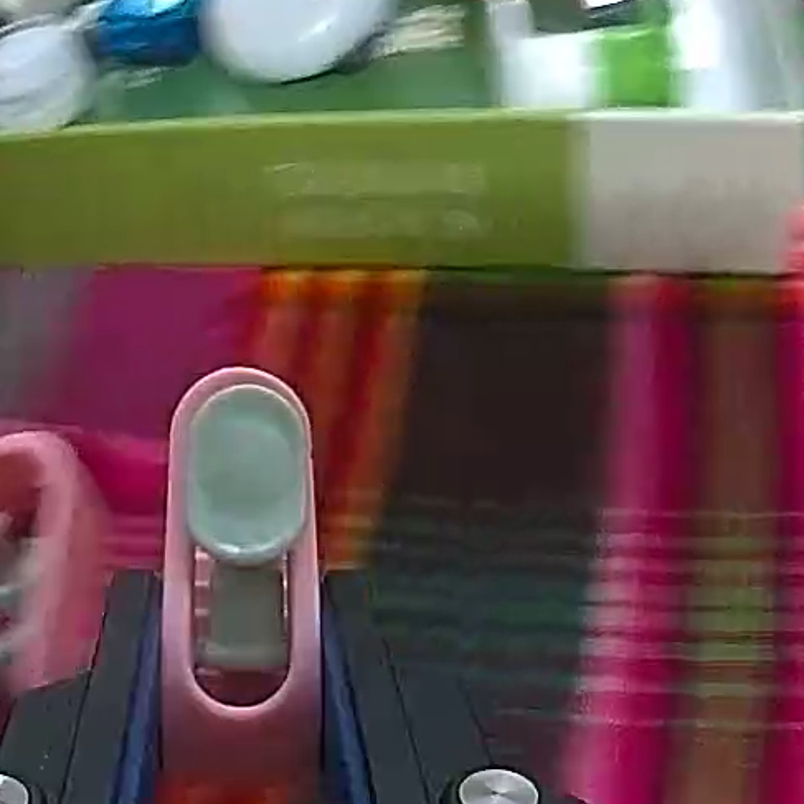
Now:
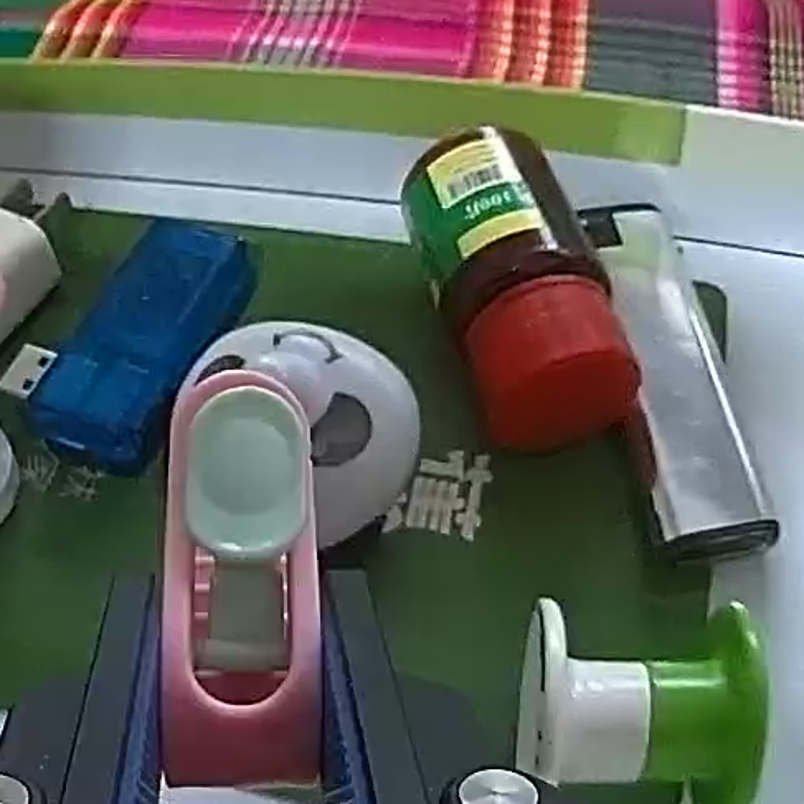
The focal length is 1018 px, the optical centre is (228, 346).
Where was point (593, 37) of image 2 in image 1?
out of view
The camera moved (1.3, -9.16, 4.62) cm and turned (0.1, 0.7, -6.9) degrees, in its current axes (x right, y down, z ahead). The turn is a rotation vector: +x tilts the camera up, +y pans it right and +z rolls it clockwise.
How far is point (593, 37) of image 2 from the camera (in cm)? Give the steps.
Match in image 1: out of view, so can't triangulate
Depth ~ 25.2 cm
